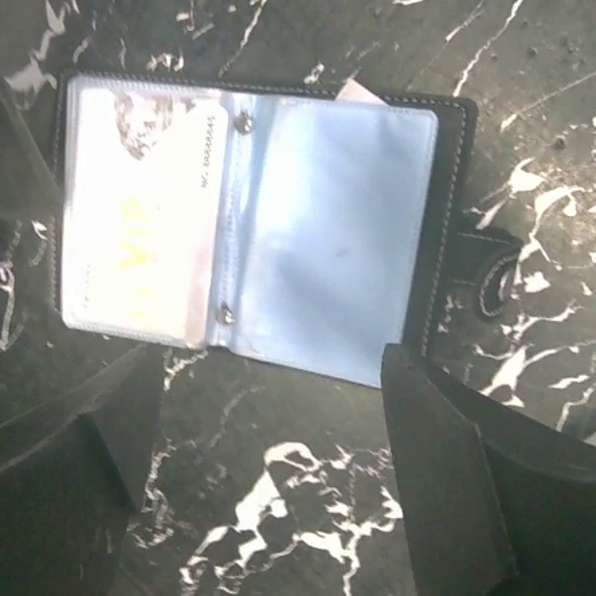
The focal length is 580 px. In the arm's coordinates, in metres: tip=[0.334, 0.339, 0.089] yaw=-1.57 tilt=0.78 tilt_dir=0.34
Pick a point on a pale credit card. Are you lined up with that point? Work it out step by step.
Pale credit card: pixel (138, 220)
Spot straight below the gripper: (325, 309)
Offset right in the picture ~ -0.068 m
Offset up in the picture ~ 0.031 m
Picture right, in the arm's axes = (cos(yaw), sin(yaw)) = (cos(-1.57), sin(-1.57)) = (0.001, -1.000)
Picture up, in the arm's axes = (-sin(yaw), cos(yaw)) = (1.000, 0.001)
Move = offset right * picture right + offset up * picture up = -0.068 * (0.001, -1.000) + 0.031 * (1.000, 0.001) = (0.031, 0.068) m
Target = tip + move = (0.334, 0.339) + (0.031, 0.068) = (0.365, 0.407) m
Distance to move = sqrt(0.031**2 + 0.068**2) = 0.075 m
Lined up (within 0.02 m)? 0.075 >= 0.02, so no
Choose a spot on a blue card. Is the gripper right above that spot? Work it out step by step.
Blue card: pixel (333, 240)
Spot straight below the gripper: (325, 309)
Offset right in the picture ~ 0.002 m
Offset up in the picture ~ 0.024 m
Picture right, in the arm's axes = (cos(yaw), sin(yaw)) = (cos(-1.57), sin(-1.57)) = (0.001, -1.000)
Picture up, in the arm's axes = (-sin(yaw), cos(yaw)) = (1.000, 0.001)
Move = offset right * picture right + offset up * picture up = 0.002 * (0.001, -1.000) + 0.024 * (1.000, 0.001) = (0.024, -0.002) m
Target = tip + move = (0.334, 0.339) + (0.024, -0.002) = (0.358, 0.337) m
Distance to move = sqrt(0.024**2 + (-0.002)**2) = 0.024 m
Lined up (within 0.02 m)? 0.024 >= 0.02, so no
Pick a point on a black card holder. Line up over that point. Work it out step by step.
Black card holder: pixel (454, 193)
Spot straight below the gripper: (325, 309)
Offset right in the picture ~ 0.042 m
Offset up in the picture ~ 0.040 m
Picture right, in the arm's axes = (cos(yaw), sin(yaw)) = (cos(-1.57), sin(-1.57)) = (0.001, -1.000)
Picture up, in the arm's axes = (-sin(yaw), cos(yaw)) = (1.000, 0.001)
Move = offset right * picture right + offset up * picture up = 0.042 * (0.001, -1.000) + 0.040 * (1.000, 0.001) = (0.040, -0.042) m
Target = tip + move = (0.334, 0.339) + (0.040, -0.042) = (0.374, 0.297) m
Distance to move = sqrt(0.040**2 + (-0.042)**2) = 0.058 m
Lined up before moving (within 0.02 m)? 0.058 >= 0.02, so no
